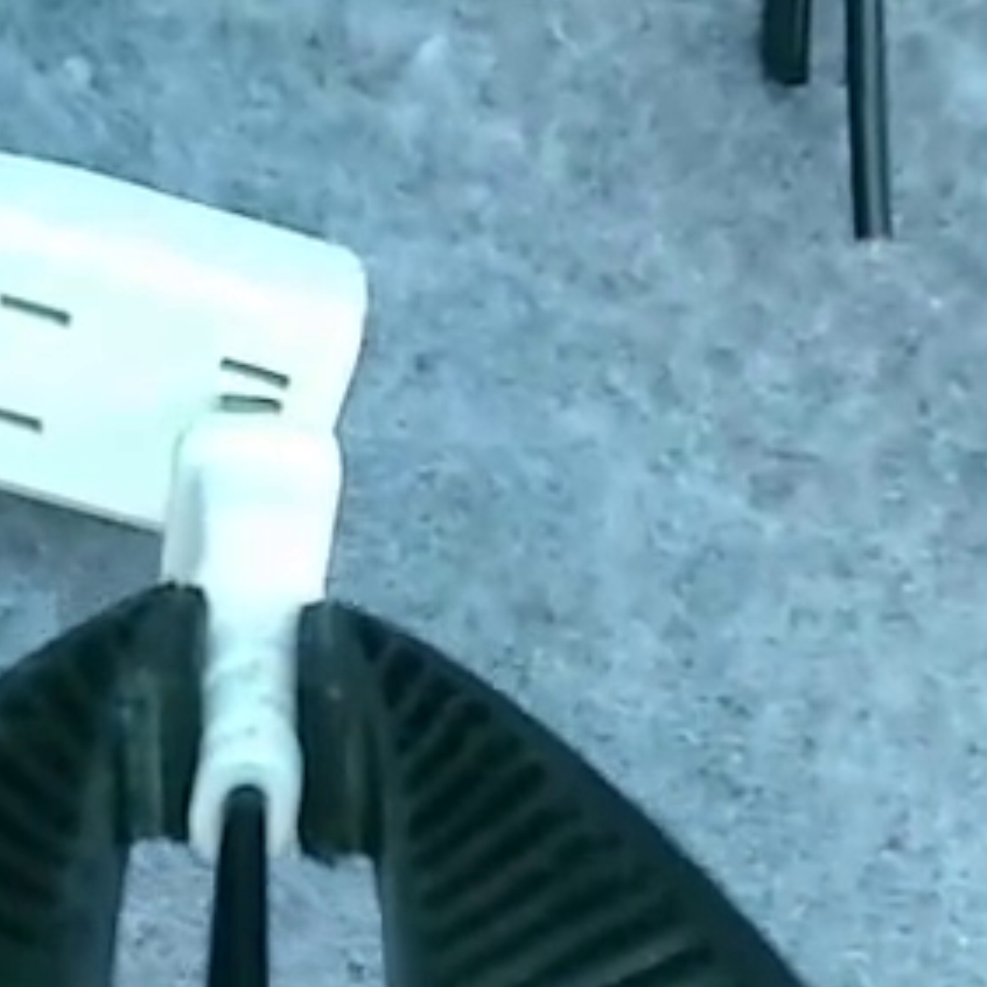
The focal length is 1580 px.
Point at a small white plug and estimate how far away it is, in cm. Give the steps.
Location: (40, 316)
Endpoints: (21, 490), (107, 180)
Size in pixels = sqrt((107 - 21)^2 + (490 - 180)^2) = 322 px
Real size ≈ 3.2 cm
Depth = focal length * real size / size in pixels = 1580 * 3.2 / 322 = 15.7 cm
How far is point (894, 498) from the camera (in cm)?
17.4
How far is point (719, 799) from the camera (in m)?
0.191
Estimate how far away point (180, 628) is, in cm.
11.7
